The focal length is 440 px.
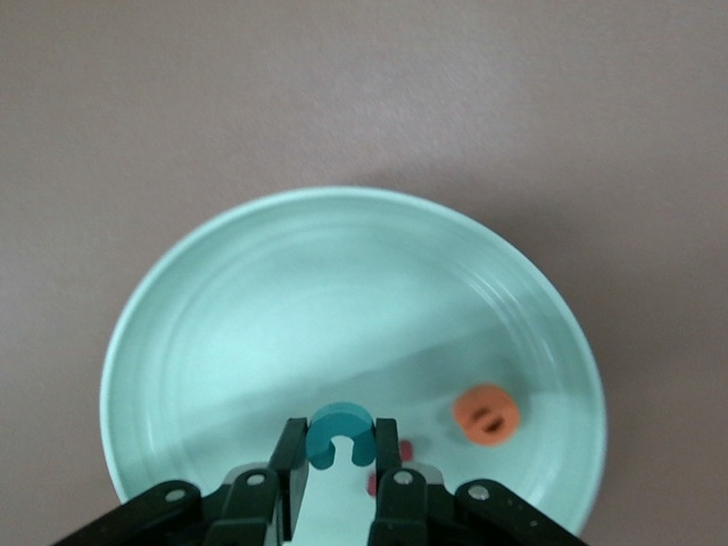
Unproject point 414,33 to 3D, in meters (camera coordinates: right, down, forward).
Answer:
(0.018, -0.093, 0.166)

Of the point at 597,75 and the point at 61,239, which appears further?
the point at 61,239

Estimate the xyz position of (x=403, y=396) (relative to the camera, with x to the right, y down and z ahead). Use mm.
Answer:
(15, 51, 188)

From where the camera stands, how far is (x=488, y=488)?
109mm

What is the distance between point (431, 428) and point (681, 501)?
119 mm

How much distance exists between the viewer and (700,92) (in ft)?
0.539

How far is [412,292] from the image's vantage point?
18.0cm

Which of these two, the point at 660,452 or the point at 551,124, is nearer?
the point at 551,124

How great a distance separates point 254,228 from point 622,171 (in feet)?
0.476

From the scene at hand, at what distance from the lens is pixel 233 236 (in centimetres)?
16.9

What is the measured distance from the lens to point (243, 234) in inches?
6.68

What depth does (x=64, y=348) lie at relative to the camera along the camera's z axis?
7.81 inches

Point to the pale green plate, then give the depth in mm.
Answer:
(284,295), 183 mm

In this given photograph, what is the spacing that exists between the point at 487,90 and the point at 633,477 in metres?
0.179

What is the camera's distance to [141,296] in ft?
0.545

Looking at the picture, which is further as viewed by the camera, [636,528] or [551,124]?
[636,528]

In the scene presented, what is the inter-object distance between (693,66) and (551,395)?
13.5cm

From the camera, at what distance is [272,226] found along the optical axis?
16.9 centimetres
